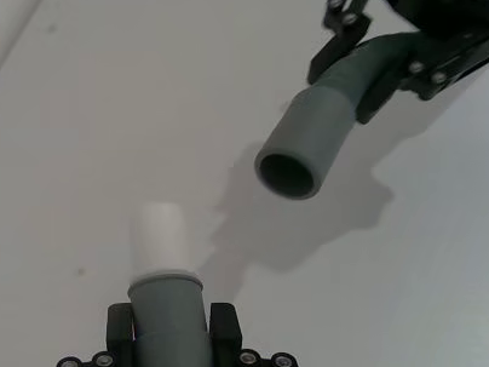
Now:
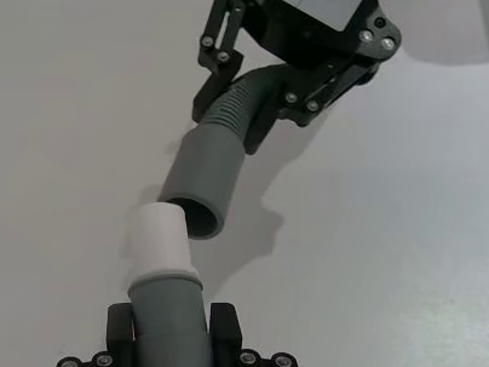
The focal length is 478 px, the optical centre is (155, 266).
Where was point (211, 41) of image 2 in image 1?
[339, 2]
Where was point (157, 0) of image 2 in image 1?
out of view
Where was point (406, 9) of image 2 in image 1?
out of view
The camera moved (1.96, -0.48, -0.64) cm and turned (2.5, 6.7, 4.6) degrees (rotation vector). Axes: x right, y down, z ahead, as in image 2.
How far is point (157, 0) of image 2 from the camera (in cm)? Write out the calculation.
In image 1: out of view, so can't triangulate
Estimated depth: about 49.3 cm
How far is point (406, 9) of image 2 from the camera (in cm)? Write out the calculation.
In image 1: out of view, so can't triangulate
Estimated depth: about 45.0 cm
